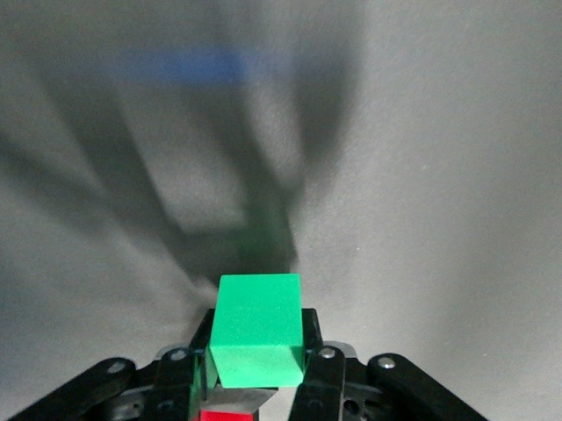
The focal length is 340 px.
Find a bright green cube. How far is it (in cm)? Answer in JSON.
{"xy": [256, 333], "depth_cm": 12.7}
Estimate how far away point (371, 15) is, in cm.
9.5
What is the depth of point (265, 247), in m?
0.154
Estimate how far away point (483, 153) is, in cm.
13.0
